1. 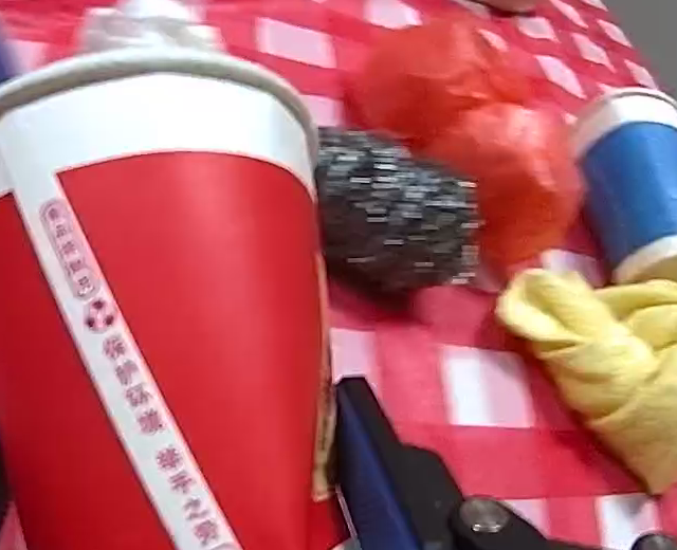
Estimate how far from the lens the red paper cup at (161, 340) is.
8.6 centimetres
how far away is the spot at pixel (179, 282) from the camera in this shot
8.8 centimetres
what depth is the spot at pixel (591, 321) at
22.6 centimetres
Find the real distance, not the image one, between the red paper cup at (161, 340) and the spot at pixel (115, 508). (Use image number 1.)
2.5 centimetres
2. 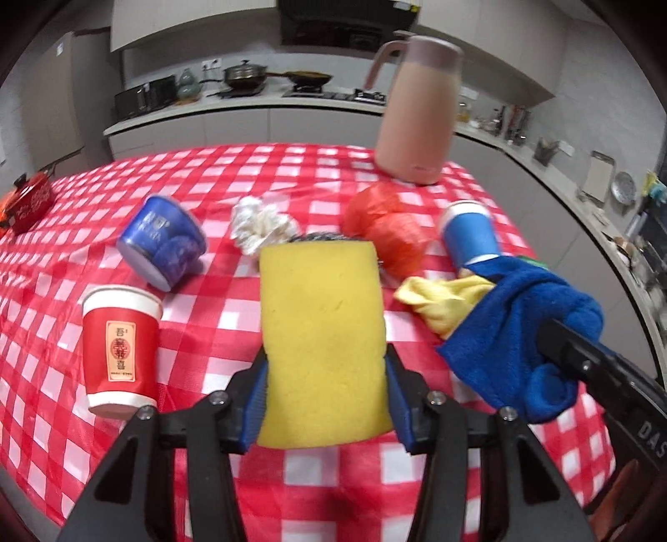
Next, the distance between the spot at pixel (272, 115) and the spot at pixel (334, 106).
38.0 centimetres
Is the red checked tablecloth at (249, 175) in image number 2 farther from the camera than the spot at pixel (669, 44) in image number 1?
nope
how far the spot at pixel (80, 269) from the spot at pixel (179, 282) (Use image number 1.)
1.4 centimetres
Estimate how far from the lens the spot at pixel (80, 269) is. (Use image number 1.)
8.5 centimetres
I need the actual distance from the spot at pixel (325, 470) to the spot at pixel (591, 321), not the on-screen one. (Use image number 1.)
15.8 centimetres
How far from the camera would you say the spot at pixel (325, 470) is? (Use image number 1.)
10.2 centimetres
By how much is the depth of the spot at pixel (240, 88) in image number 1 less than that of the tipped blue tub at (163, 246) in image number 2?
6.9 centimetres
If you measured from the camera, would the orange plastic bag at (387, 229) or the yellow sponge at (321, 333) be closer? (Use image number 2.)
the yellow sponge
